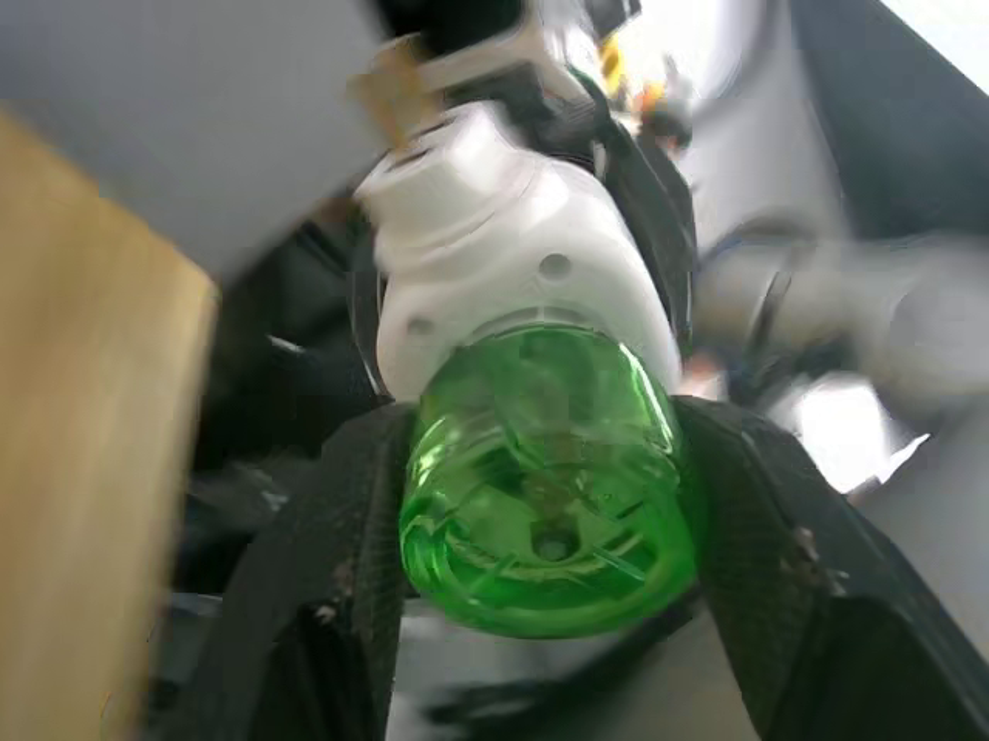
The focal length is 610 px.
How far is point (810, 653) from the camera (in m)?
0.061
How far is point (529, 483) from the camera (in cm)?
7.7
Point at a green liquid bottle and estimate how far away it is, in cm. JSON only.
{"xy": [543, 496], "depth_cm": 7.8}
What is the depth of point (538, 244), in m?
0.098
